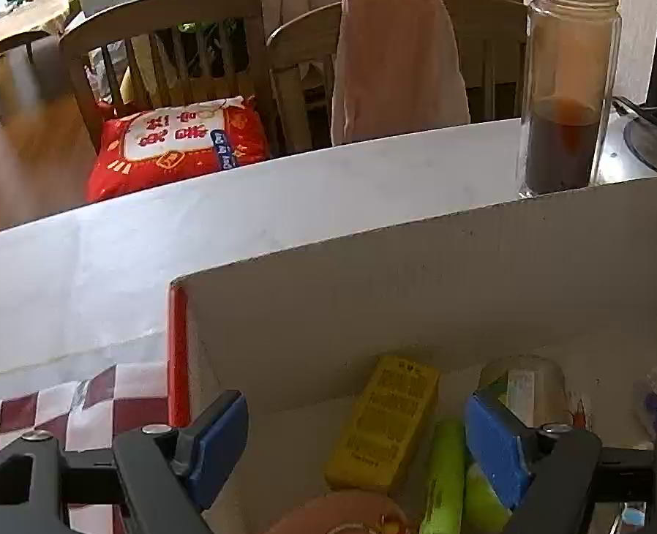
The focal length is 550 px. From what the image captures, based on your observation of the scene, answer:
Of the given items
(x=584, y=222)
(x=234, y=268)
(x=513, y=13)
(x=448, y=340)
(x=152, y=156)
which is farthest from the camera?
(x=152, y=156)

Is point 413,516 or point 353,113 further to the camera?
point 353,113

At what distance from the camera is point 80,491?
89 mm

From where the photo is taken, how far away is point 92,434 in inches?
10.92

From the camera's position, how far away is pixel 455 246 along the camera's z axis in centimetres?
24.2

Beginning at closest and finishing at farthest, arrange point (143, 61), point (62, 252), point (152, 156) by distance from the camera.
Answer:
point (62, 252) < point (152, 156) < point (143, 61)

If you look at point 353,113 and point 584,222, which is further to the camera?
point 353,113

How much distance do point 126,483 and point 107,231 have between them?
1.312 feet

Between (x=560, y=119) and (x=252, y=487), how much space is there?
300mm

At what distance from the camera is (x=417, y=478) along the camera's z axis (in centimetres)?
24.3

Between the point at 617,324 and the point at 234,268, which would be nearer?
the point at 234,268

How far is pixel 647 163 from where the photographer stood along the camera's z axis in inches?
15.11

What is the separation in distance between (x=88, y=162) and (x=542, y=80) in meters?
2.154

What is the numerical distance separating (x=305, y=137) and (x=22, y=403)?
0.642 metres

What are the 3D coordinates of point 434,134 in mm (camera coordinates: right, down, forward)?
(99, -125, 501)

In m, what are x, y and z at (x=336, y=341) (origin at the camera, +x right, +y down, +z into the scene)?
(0.004, 0.036, 0.263)

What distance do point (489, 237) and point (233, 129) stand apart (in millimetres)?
821

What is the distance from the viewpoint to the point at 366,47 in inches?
30.83

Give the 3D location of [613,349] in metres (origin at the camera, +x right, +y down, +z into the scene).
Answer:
(0.167, 0.049, 0.289)

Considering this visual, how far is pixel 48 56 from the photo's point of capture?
337.2 cm

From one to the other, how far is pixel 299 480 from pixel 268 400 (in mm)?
45

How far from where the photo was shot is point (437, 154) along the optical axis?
0.474 m

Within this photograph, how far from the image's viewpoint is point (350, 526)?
0.220m
